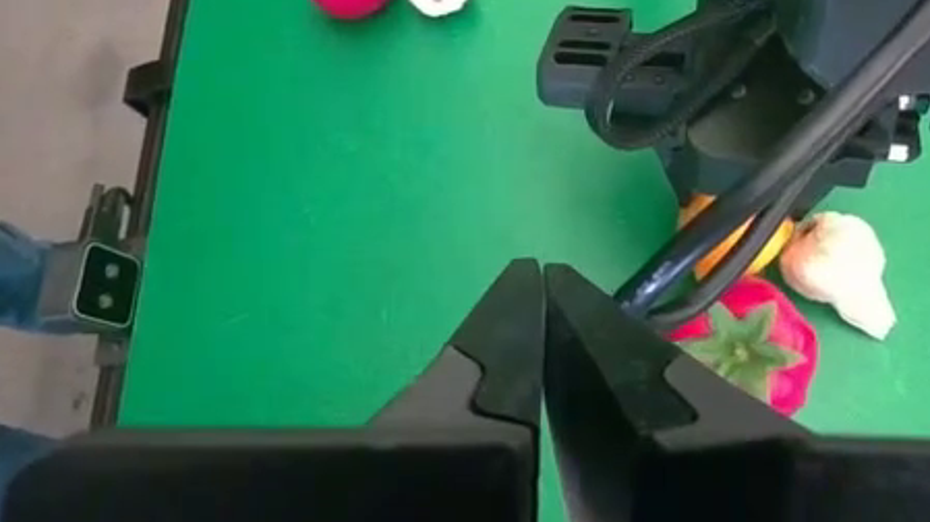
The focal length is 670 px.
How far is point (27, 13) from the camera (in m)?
1.753
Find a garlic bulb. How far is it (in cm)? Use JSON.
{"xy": [833, 262], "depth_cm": 30.4}
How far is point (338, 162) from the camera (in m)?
0.420
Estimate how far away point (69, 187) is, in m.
1.501
